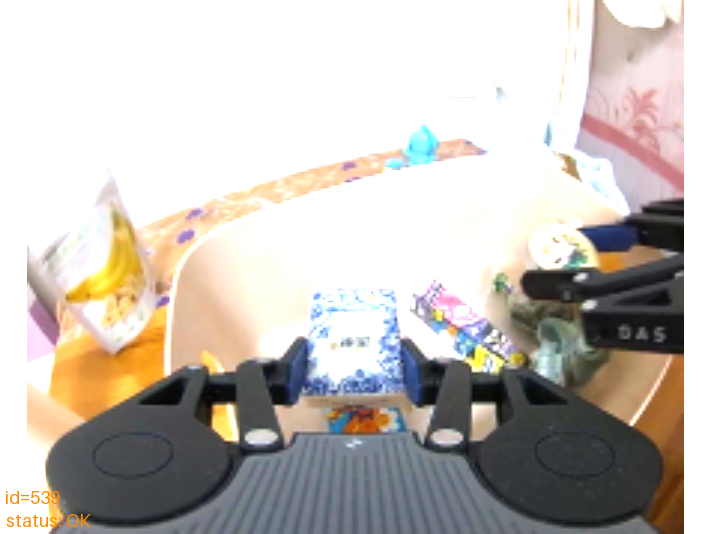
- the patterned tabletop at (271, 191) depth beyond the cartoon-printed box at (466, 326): 22 cm
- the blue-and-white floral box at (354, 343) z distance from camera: 14 cm
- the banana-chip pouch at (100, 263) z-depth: 22 cm
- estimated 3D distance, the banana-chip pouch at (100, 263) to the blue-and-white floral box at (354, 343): 25 cm
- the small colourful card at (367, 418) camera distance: 18 cm
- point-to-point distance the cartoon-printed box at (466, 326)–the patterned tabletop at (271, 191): 34 cm
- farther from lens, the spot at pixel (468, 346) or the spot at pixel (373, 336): the spot at pixel (468, 346)
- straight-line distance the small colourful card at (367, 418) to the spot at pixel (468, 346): 10 cm
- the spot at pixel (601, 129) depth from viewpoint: 55 cm
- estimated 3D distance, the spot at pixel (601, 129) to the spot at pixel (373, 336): 81 cm
